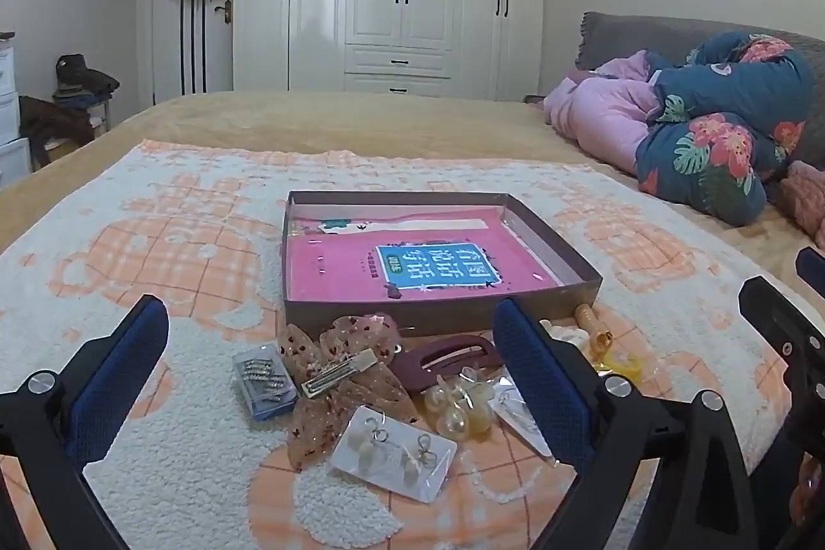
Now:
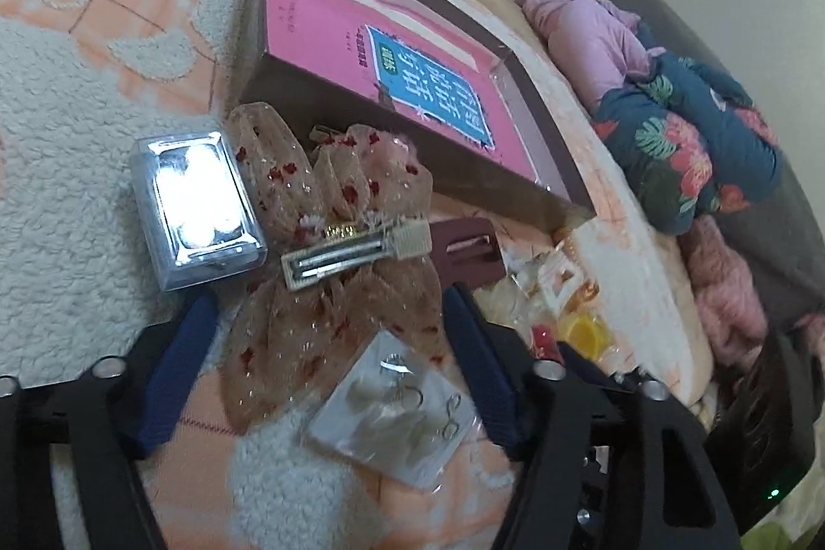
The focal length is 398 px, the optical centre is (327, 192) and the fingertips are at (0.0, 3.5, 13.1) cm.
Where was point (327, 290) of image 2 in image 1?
[329, 394]
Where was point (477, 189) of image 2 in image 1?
[467, 320]
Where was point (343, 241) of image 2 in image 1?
[330, 370]
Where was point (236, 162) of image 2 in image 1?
[280, 355]
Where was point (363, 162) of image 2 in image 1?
[343, 333]
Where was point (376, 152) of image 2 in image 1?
[354, 327]
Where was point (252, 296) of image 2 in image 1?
[295, 406]
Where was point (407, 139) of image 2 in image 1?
[382, 313]
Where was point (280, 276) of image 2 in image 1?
[303, 393]
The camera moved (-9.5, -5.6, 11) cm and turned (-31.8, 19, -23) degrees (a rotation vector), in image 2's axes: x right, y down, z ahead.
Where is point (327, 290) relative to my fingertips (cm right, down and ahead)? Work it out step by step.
Match in image 1: (329, 394)
Lens distortion: too large to triangulate
Depth by eye ≈ 11.4 cm
Right of the camera = (x − centre x) × depth ÷ focal length = (327 − 327) × 11.4 ÷ 398 = 0.0 cm
Down from the camera = (y − centre y) × depth ÷ focal length = (290 − 192) × 11.4 ÷ 398 = 2.8 cm
Offset = (right, down, depth) − fingertips = (0.0, 2.8, 11.4) − (0.0, 3.5, 13.1) = (0.0, -0.7, -1.7) cm
Would the fingertips close on that exact spot? maybe
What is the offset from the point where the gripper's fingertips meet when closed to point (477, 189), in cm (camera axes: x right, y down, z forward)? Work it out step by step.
Match in image 1: (467, 320)
Lens distortion: small
With the camera's turn undone = (467, 320) rotated by (31.8, -19, 23) degrees = (315, 111)
Shift in x = 315 − 477 = -162 px
Pixels from centre = 315 − 327 = -12 px
Depth = (focal length × move right − pixels from centre × move ahead) ÷ shift = (398 × (-9.5) − (-12) × 11) ÷ (-162) = (-3781 − (-132)) ÷ (-162) = -3649 ÷ (-162) = 22.5 cm
Right of the camera ≈ 9.0 cm
Down from the camera ≈ -0.1 cm
Offset = (right, down, depth) − fingertips = (9.0, -0.1, 22.5) − (0.0, 3.5, 13.1) = (9.0, -3.6, 9.4) cm
Would the fingertips close on that exact spot? no
